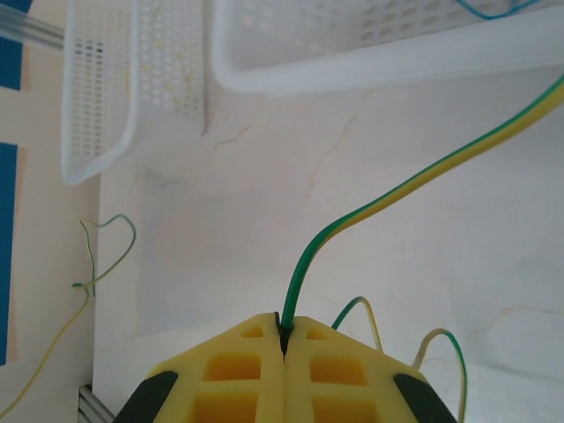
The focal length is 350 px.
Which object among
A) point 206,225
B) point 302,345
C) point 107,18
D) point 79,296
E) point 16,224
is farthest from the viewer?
point 79,296

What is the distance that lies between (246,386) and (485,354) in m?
0.19

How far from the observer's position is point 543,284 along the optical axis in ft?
0.59

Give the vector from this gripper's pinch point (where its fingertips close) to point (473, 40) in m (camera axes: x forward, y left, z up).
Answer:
(0.021, -0.063, 0.091)

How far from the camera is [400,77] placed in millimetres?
137

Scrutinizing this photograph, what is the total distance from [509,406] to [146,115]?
0.35 meters

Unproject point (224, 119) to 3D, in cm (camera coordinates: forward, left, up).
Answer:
(39.4, 6.4, 10.5)

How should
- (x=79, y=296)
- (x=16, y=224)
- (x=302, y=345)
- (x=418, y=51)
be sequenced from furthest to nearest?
(x=79, y=296) → (x=16, y=224) → (x=418, y=51) → (x=302, y=345)

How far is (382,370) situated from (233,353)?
3.0 centimetres

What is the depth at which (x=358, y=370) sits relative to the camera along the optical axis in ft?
0.23

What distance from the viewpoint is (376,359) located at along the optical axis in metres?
0.07

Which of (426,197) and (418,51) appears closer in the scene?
(418,51)

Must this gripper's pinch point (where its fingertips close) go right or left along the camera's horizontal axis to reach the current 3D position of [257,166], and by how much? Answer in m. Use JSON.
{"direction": "left", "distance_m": 0.024}

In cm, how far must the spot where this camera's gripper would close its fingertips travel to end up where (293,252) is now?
21.4

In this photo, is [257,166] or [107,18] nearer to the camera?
[257,166]

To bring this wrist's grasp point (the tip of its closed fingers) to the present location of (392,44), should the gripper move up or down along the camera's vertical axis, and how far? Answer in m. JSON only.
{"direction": "up", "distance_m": 0.100}

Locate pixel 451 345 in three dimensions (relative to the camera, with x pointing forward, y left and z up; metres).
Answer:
(0.210, -0.105, -0.082)

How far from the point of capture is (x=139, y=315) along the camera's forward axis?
52.8 centimetres

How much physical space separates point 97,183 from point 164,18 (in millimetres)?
500

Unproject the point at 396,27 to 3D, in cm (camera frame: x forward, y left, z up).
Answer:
(24.2, -8.2, 12.9)

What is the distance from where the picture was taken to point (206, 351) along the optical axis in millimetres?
71

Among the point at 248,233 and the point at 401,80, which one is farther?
the point at 248,233

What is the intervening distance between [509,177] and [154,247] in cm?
44.5

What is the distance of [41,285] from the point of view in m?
0.68

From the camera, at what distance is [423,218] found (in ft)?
0.75

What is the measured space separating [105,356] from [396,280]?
59.2 centimetres

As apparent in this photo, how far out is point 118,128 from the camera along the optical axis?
53.7cm
